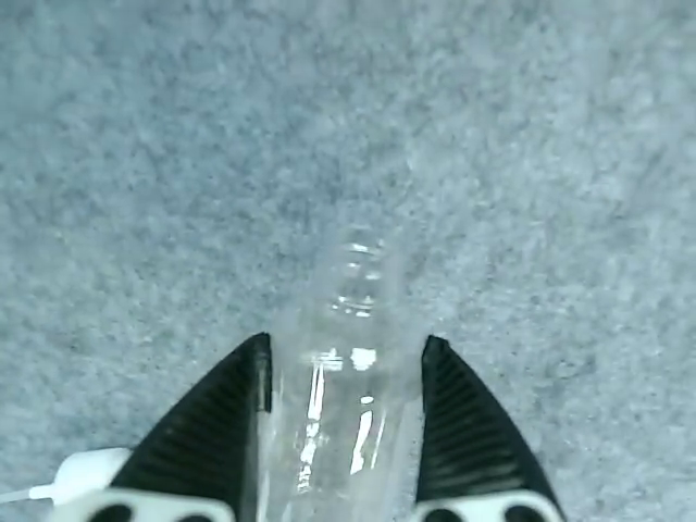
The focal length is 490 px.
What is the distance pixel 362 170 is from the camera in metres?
0.126

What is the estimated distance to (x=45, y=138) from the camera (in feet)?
0.413

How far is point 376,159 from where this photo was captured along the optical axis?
0.125m

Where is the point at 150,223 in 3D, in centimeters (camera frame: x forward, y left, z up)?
(13.5, 5.8, 1.0)

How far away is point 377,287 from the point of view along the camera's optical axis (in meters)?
0.141

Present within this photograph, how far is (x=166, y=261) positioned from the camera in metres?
0.140

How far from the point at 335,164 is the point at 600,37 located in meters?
0.067

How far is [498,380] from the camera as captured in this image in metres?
0.153

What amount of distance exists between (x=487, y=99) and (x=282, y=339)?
87 millimetres

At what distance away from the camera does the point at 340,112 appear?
120 mm

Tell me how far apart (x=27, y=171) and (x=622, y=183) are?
0.507 feet

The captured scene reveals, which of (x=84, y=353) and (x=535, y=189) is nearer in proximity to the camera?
(x=535, y=189)

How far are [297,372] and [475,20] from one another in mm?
105

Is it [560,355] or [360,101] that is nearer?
[360,101]

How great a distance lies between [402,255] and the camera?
136 mm

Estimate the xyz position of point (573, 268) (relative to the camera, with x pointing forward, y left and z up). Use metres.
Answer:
(0.135, -0.058, -0.002)

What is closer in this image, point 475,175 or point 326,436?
point 475,175

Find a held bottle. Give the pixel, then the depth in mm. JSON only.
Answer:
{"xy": [353, 294], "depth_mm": 142}
